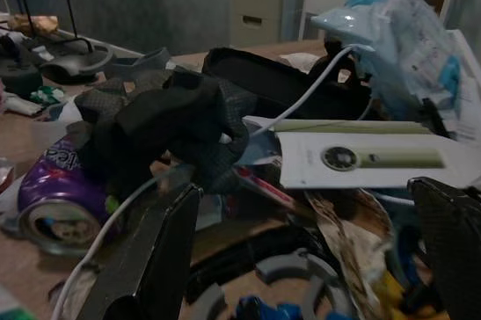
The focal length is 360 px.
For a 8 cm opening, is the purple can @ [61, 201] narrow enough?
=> Yes.
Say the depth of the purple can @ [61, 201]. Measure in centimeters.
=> Around 21.9 cm.
